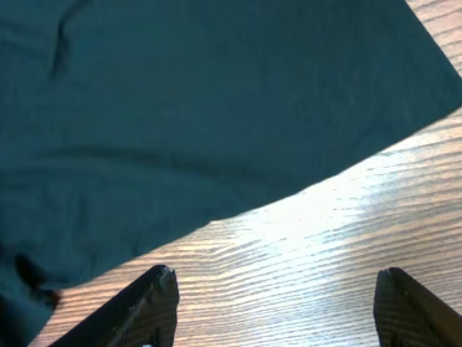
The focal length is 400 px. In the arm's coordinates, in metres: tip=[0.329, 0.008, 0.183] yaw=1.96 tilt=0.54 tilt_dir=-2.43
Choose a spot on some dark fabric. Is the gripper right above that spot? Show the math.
Dark fabric: at (180, 60)
Spot straight below the gripper: (327, 212)
Error right in the picture ≈ -0.114 m
Error up in the picture ≈ 0.116 m
Picture right, in the arm's axes = (cos(yaw), sin(yaw)) = (cos(1.96), sin(1.96)) = (-0.379, 0.925)
Picture up, in the arm's axes = (-sin(yaw), cos(yaw)) = (-0.925, -0.379)
Move = error right · picture right + error up · picture up = -0.114 · (-0.379, 0.925) + 0.116 · (-0.925, -0.379) = (-0.064, -0.149) m
Goal = tip + move = (0.329, 0.008) + (-0.064, -0.149) = (0.265, -0.141) m
Length of the move = √((-0.064)² + (-0.149)²) = 0.162 m
Lined up (within 0.02 m)? 0.162 ≥ 0.02, so no
